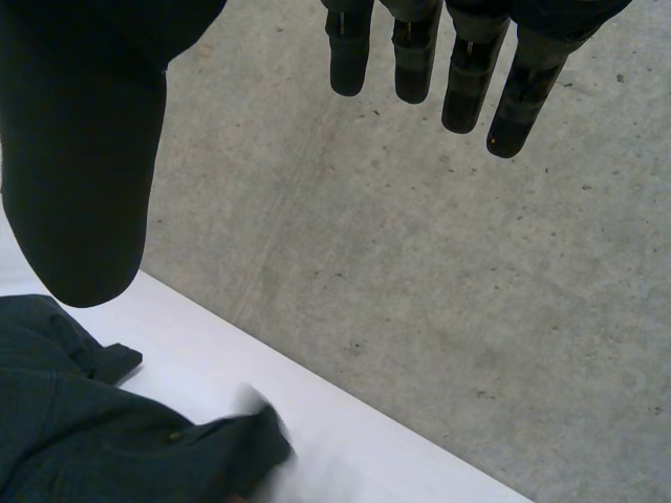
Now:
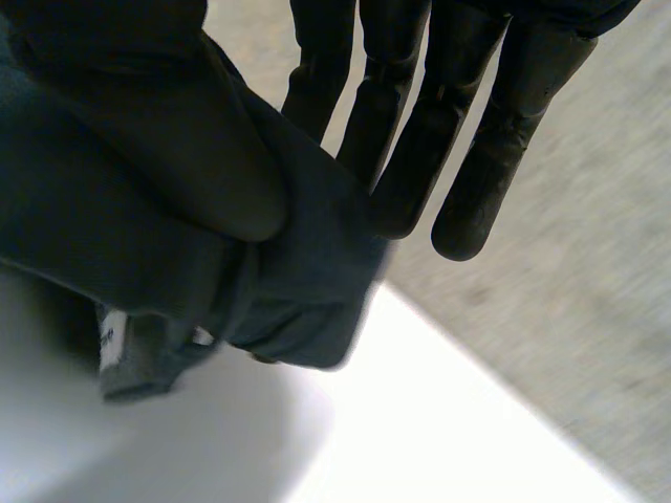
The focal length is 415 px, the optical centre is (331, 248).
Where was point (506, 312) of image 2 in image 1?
[379, 358]
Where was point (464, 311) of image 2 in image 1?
[348, 364]
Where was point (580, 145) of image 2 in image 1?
[401, 219]
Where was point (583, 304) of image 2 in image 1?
[431, 340]
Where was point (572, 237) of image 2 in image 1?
[412, 290]
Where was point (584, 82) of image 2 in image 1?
[393, 172]
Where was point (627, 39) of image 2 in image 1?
[413, 139]
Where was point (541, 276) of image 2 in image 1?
[397, 324]
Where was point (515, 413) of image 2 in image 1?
[395, 441]
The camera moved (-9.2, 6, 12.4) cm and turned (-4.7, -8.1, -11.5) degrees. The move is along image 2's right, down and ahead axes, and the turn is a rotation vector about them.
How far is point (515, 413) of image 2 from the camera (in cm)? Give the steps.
Match in image 1: (395, 441)
Lens distortion: small
Corrected for the turn = (395, 441) rotated by (4.7, 8.1, 11.5) degrees = (416, 420)
Parallax in x = 416 − 515 = -99 px
Pixels from centre = 416 − 331 = 85 px
Depth = (focal length × move right − pixels from centre × move ahead) / parallax = (415 × (-9.2) − 85 × 12.4) / (-99) = (-3818 − 1054) / (-99) = -4872 / (-99) = 49.2 cm
